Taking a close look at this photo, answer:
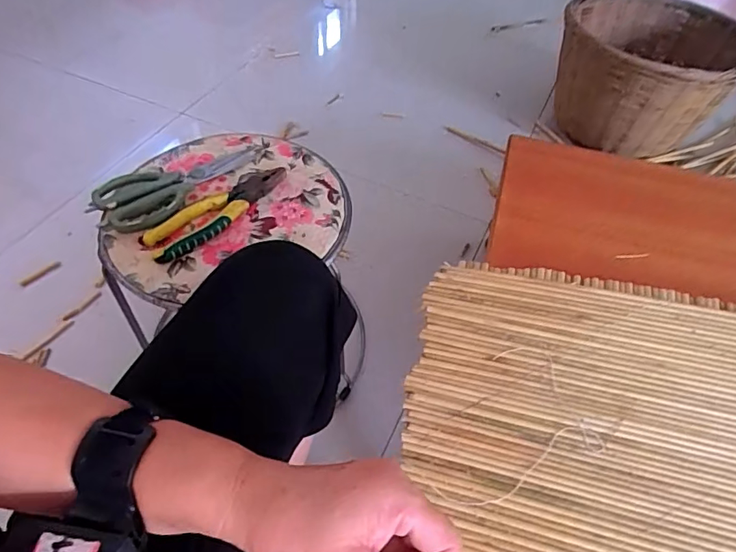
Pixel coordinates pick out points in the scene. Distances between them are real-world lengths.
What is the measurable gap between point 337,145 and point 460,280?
0.64m

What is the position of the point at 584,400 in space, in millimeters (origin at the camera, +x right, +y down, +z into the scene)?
(226, 129, 512)

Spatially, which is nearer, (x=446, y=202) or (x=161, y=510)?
(x=161, y=510)

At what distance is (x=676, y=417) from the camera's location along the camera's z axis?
0.49m

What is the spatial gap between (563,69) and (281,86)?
0.95m

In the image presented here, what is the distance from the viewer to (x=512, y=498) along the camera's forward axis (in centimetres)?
45.3

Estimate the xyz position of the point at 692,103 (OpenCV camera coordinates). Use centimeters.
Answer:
(65.1, -34.7, 98.3)

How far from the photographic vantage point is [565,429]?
1.618 feet

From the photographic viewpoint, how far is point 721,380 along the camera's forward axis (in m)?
0.52

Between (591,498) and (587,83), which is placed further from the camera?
(587,83)

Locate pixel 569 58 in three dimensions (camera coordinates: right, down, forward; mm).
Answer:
(460, -494, 1115)

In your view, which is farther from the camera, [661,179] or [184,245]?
[661,179]

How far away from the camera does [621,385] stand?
519 mm

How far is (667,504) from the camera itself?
451 mm

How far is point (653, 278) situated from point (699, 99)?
1.815 ft

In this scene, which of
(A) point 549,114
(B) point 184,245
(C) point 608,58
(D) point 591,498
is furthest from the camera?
(A) point 549,114

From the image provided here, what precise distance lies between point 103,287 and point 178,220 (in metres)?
0.43

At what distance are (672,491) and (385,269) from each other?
0.61m

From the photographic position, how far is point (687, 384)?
1.692 feet

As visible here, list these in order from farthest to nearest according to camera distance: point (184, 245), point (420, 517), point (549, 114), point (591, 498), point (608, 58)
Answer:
point (549, 114) → point (608, 58) → point (184, 245) → point (591, 498) → point (420, 517)

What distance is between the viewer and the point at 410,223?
102.1 centimetres

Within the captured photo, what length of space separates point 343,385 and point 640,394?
425 millimetres

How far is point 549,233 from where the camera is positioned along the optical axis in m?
0.68
